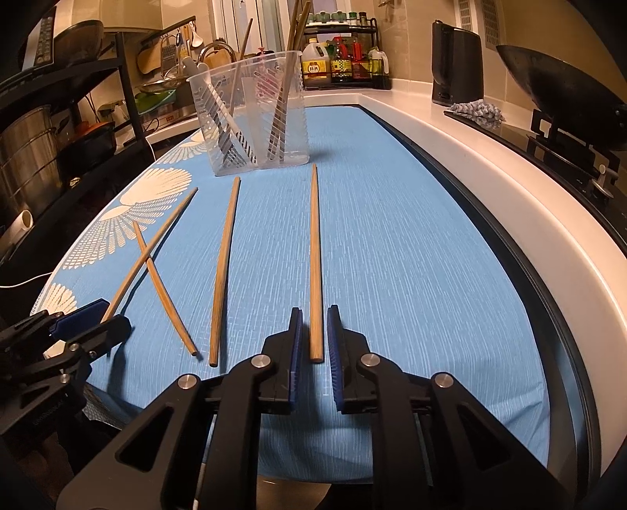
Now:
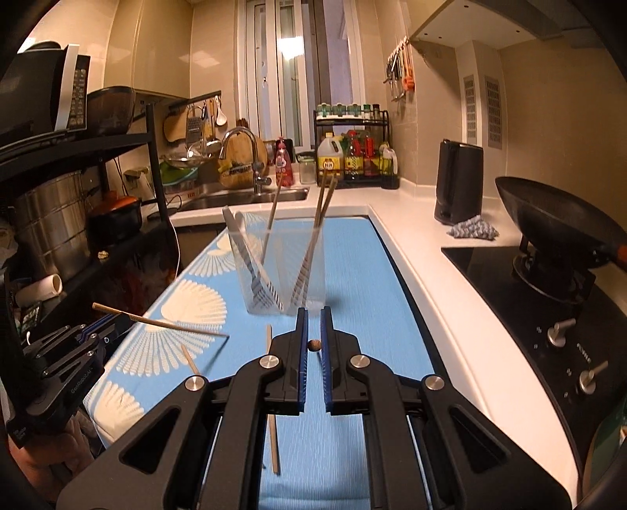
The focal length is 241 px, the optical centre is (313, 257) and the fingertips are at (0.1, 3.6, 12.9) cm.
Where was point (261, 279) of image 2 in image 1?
[231, 132]
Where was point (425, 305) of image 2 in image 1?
[439, 141]
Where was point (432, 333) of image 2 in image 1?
[447, 167]
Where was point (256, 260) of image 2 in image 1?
[223, 112]
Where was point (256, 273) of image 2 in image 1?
[225, 126]
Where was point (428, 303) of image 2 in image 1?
[444, 137]
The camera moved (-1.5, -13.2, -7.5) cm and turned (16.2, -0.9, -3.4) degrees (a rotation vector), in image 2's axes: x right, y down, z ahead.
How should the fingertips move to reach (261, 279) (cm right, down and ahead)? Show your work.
Match in image 1: (231, 132)
Lens distortion: too large to triangulate
Depth ≈ 38.2 cm
Right of the camera = (x - centre x) · depth / focal length = (261 - 313) · 38.2 / 241 = -8.2 cm
Down from the camera = (y - centre y) · depth / focal length = (279 - 257) · 38.2 / 241 = 3.5 cm
Offset = (right, down, depth) - fingertips = (-8.2, 3.5, 38.2) - (0.1, 3.6, 12.9) = (-8.3, -0.1, 25.3) cm
If I closed now, would that point be between the fingertips? no
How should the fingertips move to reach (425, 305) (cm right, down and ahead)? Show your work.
Match in image 1: (439, 141)
Lens distortion: too large to triangulate
Depth ≈ 33.5 cm
Right of the camera ≈ 17.2 cm
Down from the camera ≈ 7.3 cm
Offset = (right, down, depth) - fingertips = (17.2, 7.3, 33.5) - (0.1, 3.6, 12.9) = (17.1, 3.7, 20.6) cm
If I closed now, would that point be between the fingertips? no
